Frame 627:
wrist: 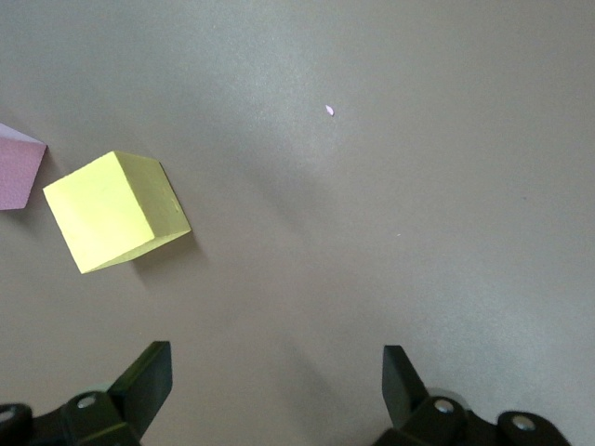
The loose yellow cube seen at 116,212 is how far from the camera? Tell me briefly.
About 23.4 cm.
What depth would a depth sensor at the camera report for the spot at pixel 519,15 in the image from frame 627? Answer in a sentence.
The spot at pixel 519,15 in the image from frame 627 sits about 25.0 cm away.
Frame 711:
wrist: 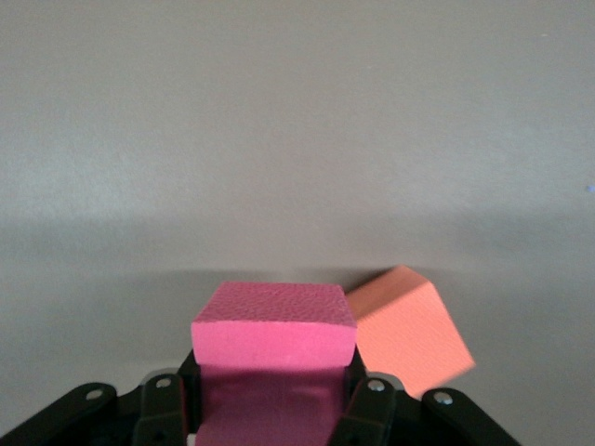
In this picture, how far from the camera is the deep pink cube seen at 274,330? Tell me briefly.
Depth: 12.3 cm.
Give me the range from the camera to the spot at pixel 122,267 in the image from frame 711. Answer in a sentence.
I'd say 27.3 cm.
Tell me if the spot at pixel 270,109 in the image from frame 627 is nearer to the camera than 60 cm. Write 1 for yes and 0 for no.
1
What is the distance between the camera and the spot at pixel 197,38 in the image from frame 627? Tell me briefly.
27.6 cm or so.
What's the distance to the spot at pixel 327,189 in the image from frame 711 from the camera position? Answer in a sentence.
Its depth is about 27.2 cm.
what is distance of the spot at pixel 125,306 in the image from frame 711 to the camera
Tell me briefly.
Roughly 27.5 cm.
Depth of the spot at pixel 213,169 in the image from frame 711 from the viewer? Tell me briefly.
Looks like 27.0 cm.
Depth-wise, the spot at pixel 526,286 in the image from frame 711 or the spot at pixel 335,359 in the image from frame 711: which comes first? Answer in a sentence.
The spot at pixel 335,359 in the image from frame 711 is closest.
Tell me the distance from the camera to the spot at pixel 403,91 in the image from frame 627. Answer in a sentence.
The spot at pixel 403,91 in the image from frame 627 sits about 26.3 cm away.
